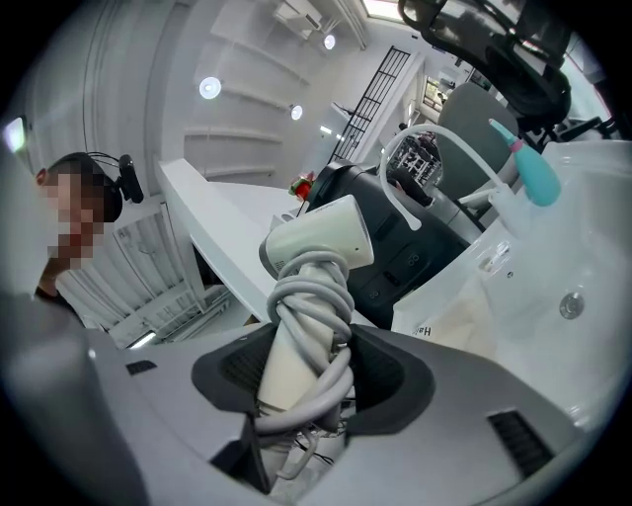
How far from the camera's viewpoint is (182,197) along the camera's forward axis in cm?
68.2

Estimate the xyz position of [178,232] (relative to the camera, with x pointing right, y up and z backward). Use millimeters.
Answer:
(-1712, 222, -1478)

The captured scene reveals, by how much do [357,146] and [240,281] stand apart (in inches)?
246.93

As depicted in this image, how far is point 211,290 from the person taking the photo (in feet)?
9.425

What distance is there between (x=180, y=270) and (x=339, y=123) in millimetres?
7028

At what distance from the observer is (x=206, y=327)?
9.975 ft

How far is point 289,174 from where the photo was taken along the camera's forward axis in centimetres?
601.5

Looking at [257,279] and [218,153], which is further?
[218,153]

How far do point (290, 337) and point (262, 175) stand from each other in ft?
21.145

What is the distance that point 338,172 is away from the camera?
555 mm

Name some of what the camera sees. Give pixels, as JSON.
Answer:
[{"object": "hair dryer", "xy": [317, 243]}]

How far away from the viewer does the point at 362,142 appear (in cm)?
474.6

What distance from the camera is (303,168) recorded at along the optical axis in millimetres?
6019

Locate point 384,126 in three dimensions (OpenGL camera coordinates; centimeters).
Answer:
(253.0, 445.8, -416.5)

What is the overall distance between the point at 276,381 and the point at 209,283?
11.808 feet

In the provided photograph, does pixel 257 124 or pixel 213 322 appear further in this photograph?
pixel 257 124

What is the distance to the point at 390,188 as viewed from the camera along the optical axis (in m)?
0.541

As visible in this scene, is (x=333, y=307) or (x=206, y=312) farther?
(x=206, y=312)
